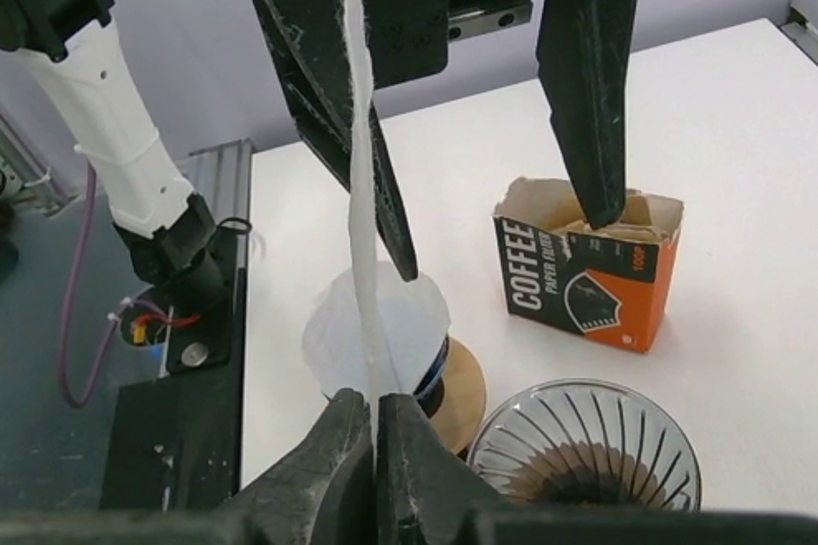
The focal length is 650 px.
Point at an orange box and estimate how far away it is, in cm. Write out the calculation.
Pixel: (577, 279)
Edge pixels: (497, 241), (670, 278)
Size in pixels = √((670 - 497)² + (278 - 241)²) = 177 px
Physical size ≈ 14.0 cm
Distance = focal length · physical size / size in pixels = 650 · 14.0 / 177 = 51.4 cm
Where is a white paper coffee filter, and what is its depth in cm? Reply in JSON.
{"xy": [415, 316], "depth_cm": 42.0}
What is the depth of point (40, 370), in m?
0.73
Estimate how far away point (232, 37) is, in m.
0.80
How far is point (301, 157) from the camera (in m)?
0.86
